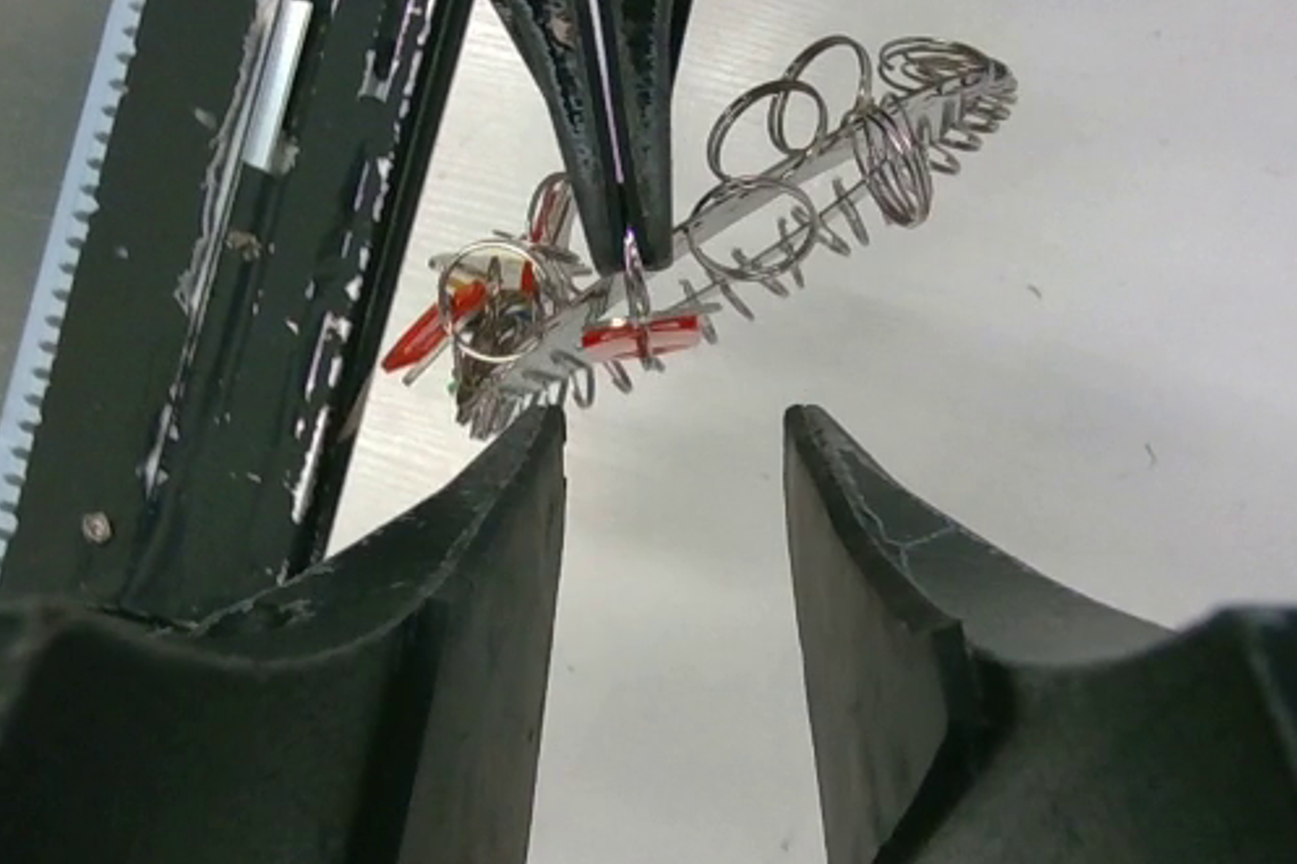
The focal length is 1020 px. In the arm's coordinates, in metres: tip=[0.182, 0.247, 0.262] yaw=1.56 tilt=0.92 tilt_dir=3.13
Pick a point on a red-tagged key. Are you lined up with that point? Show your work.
Red-tagged key: pixel (598, 343)
Spot straight below the gripper: (680, 374)
Error right in the picture ≈ -0.015 m
Error up in the picture ≈ 0.012 m
Picture right, in the arm's axes = (cos(yaw), sin(yaw)) = (cos(1.56), sin(1.56)) = (0.011, 1.000)
Picture up, in the arm's axes = (-sin(yaw), cos(yaw)) = (-1.000, 0.011)
Move = error right × picture right + error up × picture up = -0.015 × (0.011, 1.000) + 0.012 × (-1.000, 0.011) = (-0.012, -0.015) m
New position = tip + move = (0.182, 0.247) + (-0.012, -0.015) = (0.170, 0.232) m
Distance to move = √((-0.012)² + (-0.015)²) = 0.019 m
Lined up (within 0.02 m)? 0.019 < 0.02, so yes
